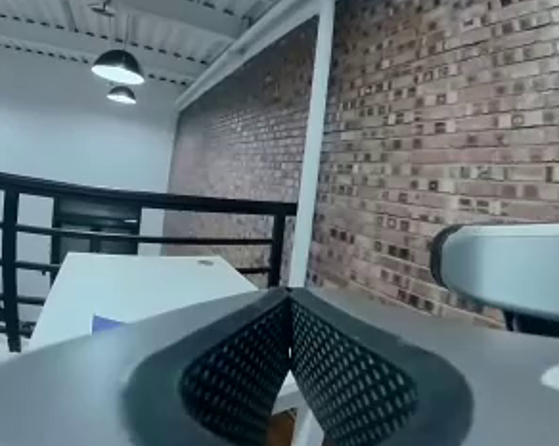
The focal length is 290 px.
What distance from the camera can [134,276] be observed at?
910 mm

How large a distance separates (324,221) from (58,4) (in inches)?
168.83

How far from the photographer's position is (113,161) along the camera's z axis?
209.83 inches

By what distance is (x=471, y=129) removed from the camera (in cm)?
90.8

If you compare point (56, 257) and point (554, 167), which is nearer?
point (554, 167)

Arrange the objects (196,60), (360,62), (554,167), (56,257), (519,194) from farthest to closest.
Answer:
(56,257), (196,60), (360,62), (519,194), (554,167)

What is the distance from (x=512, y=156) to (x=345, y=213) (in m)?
0.85

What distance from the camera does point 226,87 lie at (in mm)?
3330

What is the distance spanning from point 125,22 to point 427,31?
3974 millimetres

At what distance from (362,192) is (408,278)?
0.47 metres

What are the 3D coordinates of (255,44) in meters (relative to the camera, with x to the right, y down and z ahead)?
(-0.269, -1.857, 2.646)

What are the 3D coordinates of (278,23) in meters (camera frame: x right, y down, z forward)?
(-0.019, -1.790, 2.204)

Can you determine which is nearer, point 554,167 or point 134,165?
point 554,167

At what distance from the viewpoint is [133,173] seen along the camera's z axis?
5.60 metres

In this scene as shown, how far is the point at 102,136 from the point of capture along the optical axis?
16.727 feet

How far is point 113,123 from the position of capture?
202.70 inches

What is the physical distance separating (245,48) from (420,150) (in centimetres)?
258.6

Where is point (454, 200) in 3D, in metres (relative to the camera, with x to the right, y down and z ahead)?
(0.659, -0.062, 0.994)

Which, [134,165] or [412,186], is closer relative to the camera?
[412,186]

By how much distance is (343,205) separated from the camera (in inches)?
59.94

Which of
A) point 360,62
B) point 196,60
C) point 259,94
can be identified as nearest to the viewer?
point 360,62

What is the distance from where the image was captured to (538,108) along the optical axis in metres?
0.69

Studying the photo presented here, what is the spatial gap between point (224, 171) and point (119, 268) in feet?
7.63
